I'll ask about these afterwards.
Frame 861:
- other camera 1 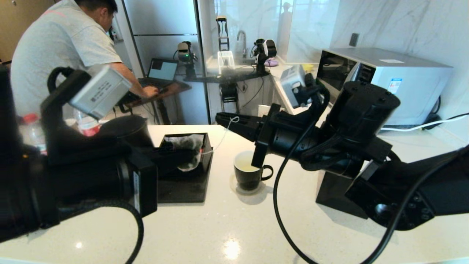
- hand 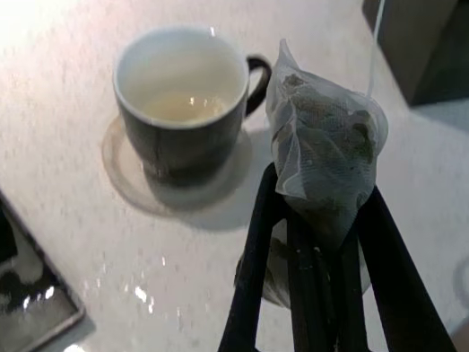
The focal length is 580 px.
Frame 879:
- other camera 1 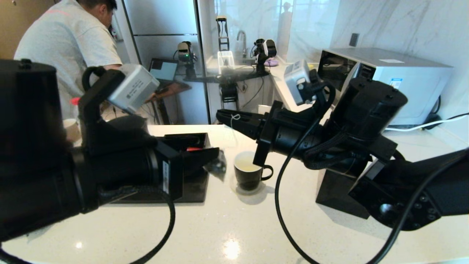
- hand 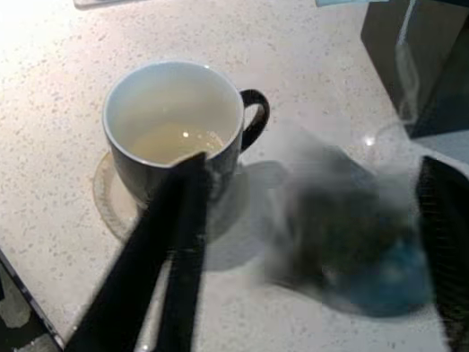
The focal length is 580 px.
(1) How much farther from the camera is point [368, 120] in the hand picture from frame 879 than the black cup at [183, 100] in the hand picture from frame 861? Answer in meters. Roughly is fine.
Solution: 0.08
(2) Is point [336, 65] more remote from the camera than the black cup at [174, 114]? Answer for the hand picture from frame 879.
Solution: Yes.
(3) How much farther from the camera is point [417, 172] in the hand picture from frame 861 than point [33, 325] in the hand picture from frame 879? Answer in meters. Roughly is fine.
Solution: 0.08
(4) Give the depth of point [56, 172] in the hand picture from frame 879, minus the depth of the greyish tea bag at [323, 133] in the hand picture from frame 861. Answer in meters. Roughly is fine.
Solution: 0.36
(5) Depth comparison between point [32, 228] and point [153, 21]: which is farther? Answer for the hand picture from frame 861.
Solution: point [153, 21]
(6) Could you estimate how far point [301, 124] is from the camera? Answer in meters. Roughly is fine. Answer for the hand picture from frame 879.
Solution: 0.51
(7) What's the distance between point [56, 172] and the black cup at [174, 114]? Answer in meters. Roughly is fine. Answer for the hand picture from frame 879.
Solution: 0.12
